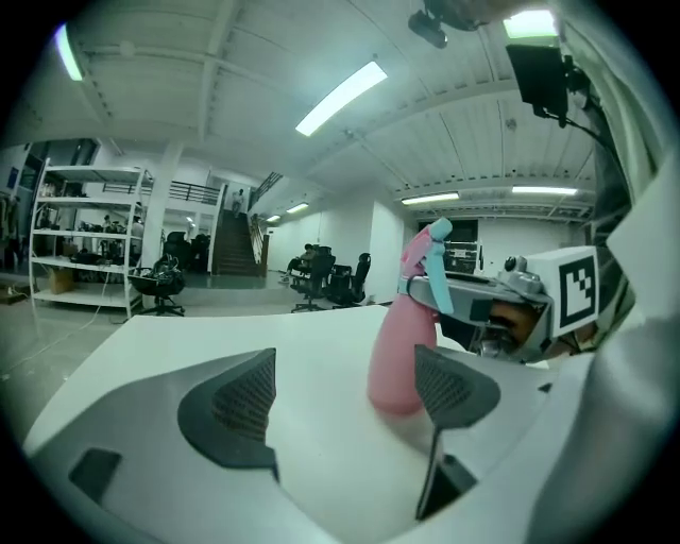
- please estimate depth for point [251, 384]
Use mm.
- 56 mm
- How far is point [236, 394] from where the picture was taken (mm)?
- 47 mm
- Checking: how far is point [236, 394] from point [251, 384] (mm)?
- 10 mm
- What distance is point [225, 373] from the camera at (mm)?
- 47 mm
